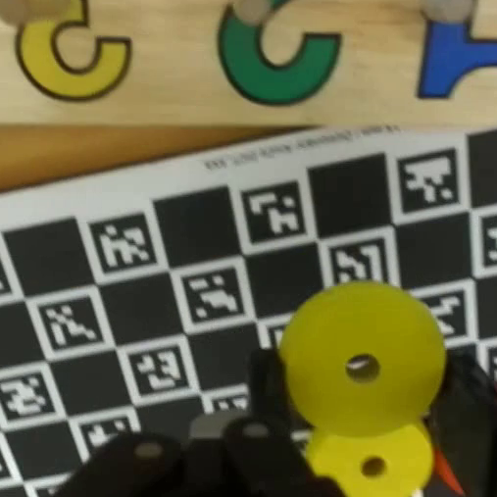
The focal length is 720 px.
Give your best guess for how wide the yellow circle is. Say it as you would aloud.
=> Three centimetres
Is the checkered board located at (x=109, y=294) farther from the camera than the yellow circle, or is it the other way around?
=> The checkered board
Guess how far the number board located at (x=178, y=59) is from the lens. Say it as you would aloud.
=> Sixteen centimetres
